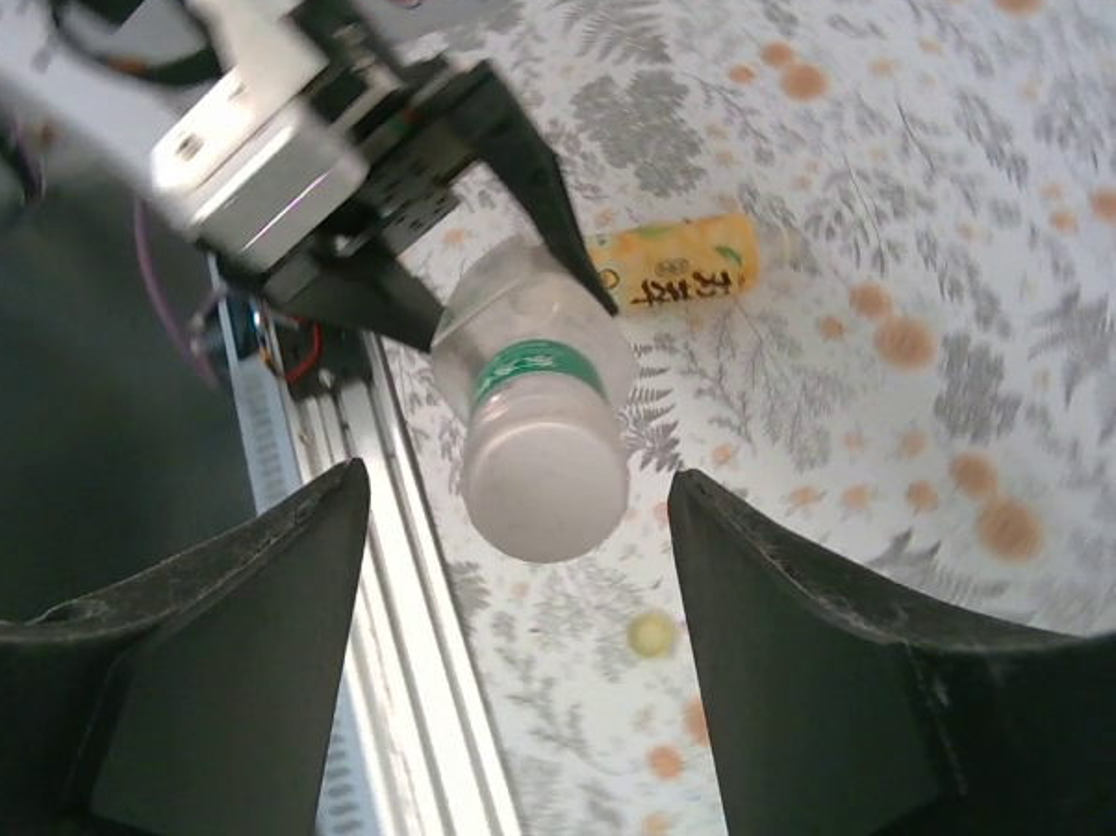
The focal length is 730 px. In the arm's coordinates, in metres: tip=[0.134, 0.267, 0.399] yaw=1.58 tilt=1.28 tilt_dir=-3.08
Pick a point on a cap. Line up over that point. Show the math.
Cap: pixel (542, 473)
Spot straight below the gripper: (538, 515)
Offset right in the image ~ 0.001 m
Offset up in the image ~ 0.009 m
Image right, in the arm's axes = (cos(yaw), sin(yaw)) = (cos(1.58), sin(1.58)) = (-0.009, 1.000)
Image up, in the arm's axes = (-sin(yaw), cos(yaw)) = (-1.000, -0.009)
Move = offset right * image right + offset up * image up = 0.001 * (-0.009, 1.000) + 0.009 * (-1.000, -0.009) = (-0.009, 0.001) m
Target = tip + move = (0.134, 0.267) + (-0.009, 0.001) = (0.125, 0.268) m
Distance to move = sqrt((-0.009)**2 + 0.001**2) = 0.009 m
Already lined up (within 0.02 m)? 0.009 < 0.02, so yes
